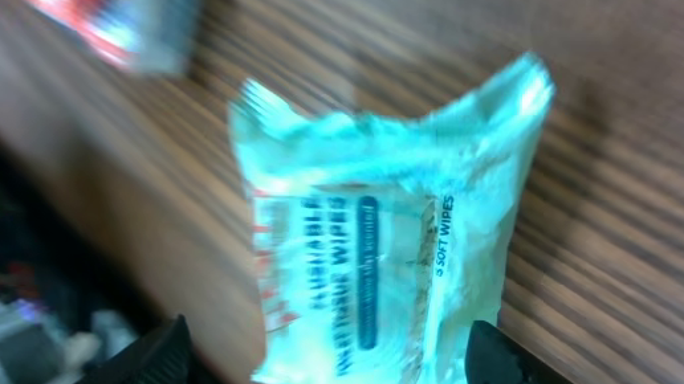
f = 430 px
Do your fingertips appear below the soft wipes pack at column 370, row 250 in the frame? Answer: yes
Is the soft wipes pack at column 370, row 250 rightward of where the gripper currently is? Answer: yes
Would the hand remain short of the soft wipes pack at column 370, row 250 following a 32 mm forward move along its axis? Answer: no
